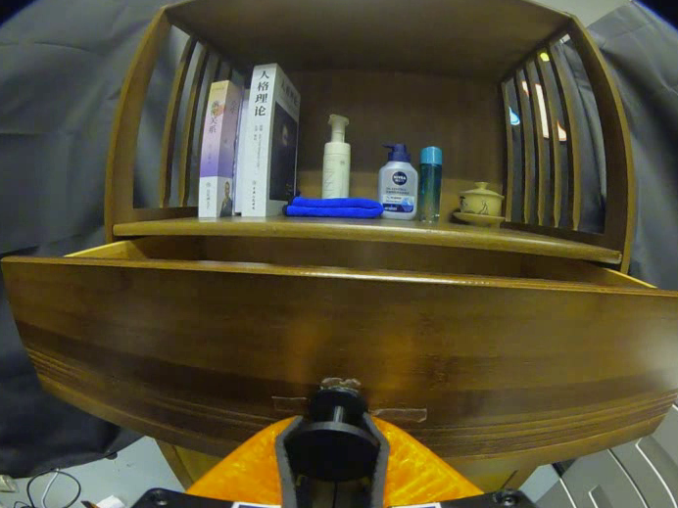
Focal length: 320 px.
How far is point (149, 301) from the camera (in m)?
0.14
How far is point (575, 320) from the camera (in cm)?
12.9
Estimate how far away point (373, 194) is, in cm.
56.2
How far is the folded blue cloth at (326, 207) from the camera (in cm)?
43.3
